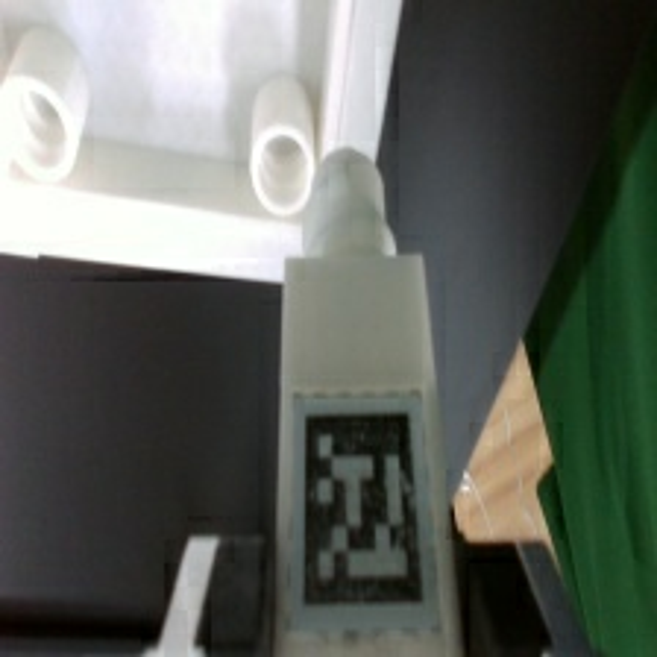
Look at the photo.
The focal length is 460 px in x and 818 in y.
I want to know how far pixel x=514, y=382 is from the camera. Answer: 1351 mm.
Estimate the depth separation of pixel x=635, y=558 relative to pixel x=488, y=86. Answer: 141 mm.
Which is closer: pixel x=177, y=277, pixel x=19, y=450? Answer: Pixel x=177, y=277.
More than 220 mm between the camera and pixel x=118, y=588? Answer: Yes.
